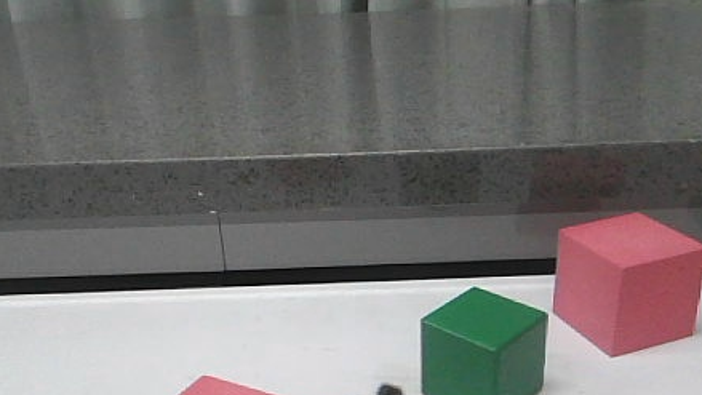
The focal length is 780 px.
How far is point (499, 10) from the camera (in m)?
1.045
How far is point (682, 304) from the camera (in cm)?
46.5
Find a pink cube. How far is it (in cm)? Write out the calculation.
Pixel: (629, 272)
Endpoints: (555, 279), (698, 290)
Apparent size = sqrt((698 - 555)^2 + (290 - 279)^2) = 143 px
Real size: about 8.3 cm
Depth = focal length * real size / apparent size = 780 * 8.3 / 143 = 45.3 cm
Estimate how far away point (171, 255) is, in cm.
55.8
